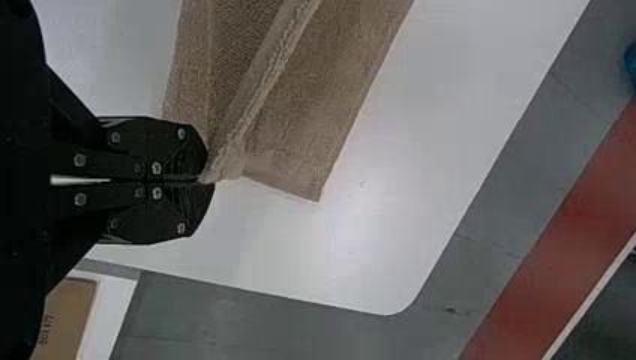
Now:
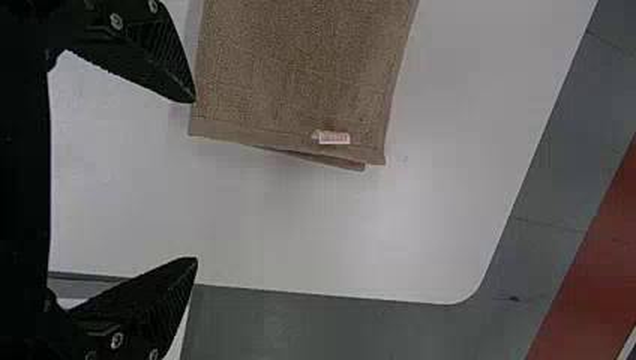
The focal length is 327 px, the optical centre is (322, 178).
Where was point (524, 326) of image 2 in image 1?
[457, 336]
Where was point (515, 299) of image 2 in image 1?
[452, 310]
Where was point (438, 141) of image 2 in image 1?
[388, 178]
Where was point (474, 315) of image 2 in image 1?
[414, 322]
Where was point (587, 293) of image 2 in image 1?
[516, 312]
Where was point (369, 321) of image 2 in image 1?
[315, 318]
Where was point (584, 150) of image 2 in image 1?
[534, 183]
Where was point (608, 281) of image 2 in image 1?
[535, 303]
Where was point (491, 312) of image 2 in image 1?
[429, 321]
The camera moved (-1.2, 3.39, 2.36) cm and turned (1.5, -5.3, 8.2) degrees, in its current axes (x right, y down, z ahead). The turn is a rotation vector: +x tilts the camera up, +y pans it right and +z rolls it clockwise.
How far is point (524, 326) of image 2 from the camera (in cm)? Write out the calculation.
Same point in image 1: (457, 336)
Lens distortion: small
With the camera's turn undone = (457, 336) rotated by (-1.5, 5.3, -8.2) degrees = (519, 330)
Disparity in x = 519 − 524 = -5 px, too small to triangulate
Estimated depth ≈ 174.9 cm
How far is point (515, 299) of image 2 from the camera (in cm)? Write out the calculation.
Same point in image 1: (452, 310)
Lens distortion: small
With the camera's turn undone = (452, 310) rotated by (-1.5, 5.3, -8.2) degrees = (510, 303)
Disparity in x = 510 − 515 = -5 px, too small to triangulate
Estimated depth ≈ 166.8 cm
